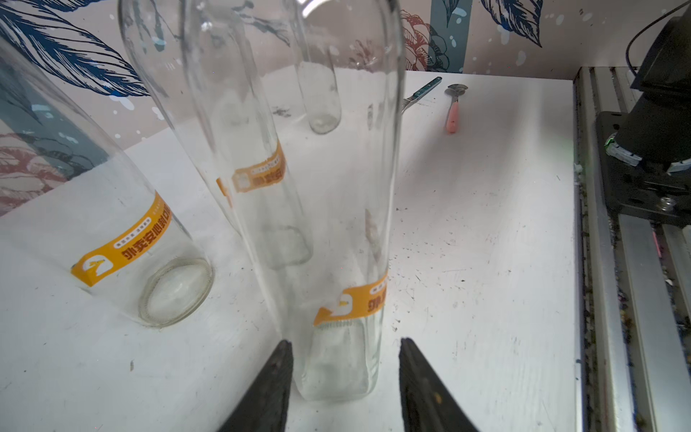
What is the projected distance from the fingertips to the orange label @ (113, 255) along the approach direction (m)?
About 0.07 m.

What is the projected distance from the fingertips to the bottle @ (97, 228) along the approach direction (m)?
About 0.06 m.

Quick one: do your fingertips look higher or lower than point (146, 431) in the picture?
Higher.

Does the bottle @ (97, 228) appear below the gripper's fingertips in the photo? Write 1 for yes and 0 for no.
0.

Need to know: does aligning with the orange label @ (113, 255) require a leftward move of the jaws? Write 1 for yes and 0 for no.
1

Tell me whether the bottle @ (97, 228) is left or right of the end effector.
Left!

